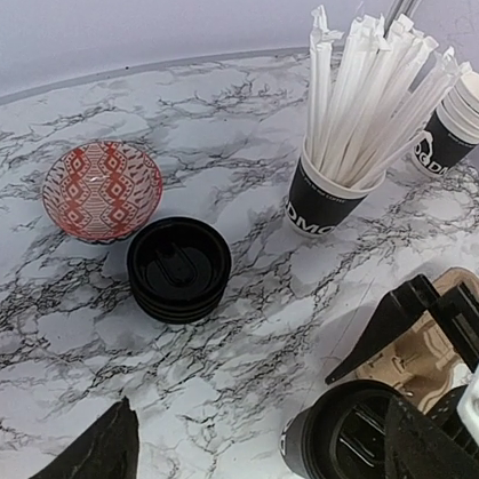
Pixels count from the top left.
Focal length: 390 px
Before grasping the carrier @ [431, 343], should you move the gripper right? Yes
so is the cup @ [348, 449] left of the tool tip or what No
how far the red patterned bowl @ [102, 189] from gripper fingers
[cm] 36 centimetres
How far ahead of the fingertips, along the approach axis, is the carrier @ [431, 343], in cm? 21 centimetres
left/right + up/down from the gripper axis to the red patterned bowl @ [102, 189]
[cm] Left: 17 centimetres / down: 4 centimetres
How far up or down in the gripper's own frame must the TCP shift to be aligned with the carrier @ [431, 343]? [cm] Down: 17 centimetres
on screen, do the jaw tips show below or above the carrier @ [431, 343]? Below
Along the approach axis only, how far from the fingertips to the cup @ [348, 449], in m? 0.07 metres
